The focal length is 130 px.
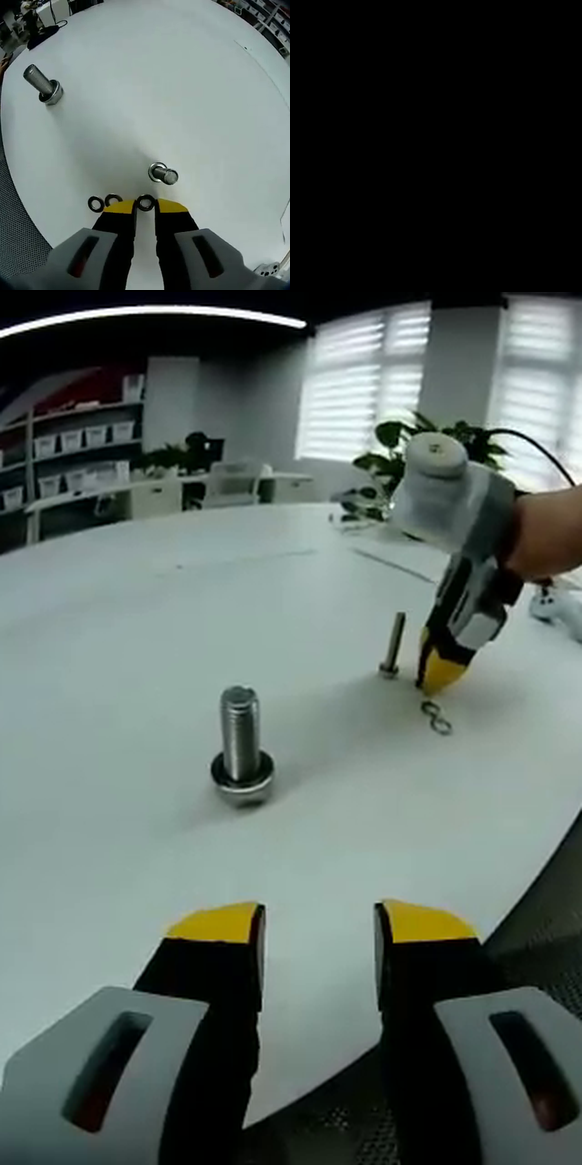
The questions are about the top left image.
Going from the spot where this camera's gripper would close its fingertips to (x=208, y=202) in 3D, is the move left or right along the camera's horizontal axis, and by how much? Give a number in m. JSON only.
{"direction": "right", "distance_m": 0.069}

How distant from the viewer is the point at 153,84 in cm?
14.8

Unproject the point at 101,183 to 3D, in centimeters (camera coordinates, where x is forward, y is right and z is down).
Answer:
(12.6, -4.6, 4.1)

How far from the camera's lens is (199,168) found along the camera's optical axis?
0.433ft

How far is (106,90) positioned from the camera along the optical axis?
5.68 inches

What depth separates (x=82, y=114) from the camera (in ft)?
0.454

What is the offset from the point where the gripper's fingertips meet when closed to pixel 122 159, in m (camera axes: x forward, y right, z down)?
(0.003, -0.030, -0.040)

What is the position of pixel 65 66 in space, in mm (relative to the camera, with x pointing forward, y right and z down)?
(153, -130, -131)

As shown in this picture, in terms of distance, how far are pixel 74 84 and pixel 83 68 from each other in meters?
0.032

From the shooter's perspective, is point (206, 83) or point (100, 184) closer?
point (100, 184)

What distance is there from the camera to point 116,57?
15.6 cm

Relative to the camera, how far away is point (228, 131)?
0.463 ft

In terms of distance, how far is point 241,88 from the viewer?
0.157 metres

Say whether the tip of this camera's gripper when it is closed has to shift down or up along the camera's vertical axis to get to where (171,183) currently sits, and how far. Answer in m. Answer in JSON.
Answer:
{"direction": "up", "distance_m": 0.032}

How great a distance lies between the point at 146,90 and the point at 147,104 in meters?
0.019

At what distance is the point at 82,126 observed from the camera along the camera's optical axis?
5.34 inches

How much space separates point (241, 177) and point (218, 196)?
45 millimetres

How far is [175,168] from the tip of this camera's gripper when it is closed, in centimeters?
4.0

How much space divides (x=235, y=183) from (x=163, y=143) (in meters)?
0.112

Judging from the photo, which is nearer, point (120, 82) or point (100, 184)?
point (100, 184)

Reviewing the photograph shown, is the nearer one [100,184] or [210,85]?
[100,184]

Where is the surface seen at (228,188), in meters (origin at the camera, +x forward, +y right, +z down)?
(0.129, 0.106, 0.055)

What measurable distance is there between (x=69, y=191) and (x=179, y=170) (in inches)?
5.04

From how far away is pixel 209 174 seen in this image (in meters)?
0.131

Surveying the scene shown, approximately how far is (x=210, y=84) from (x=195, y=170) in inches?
4.90
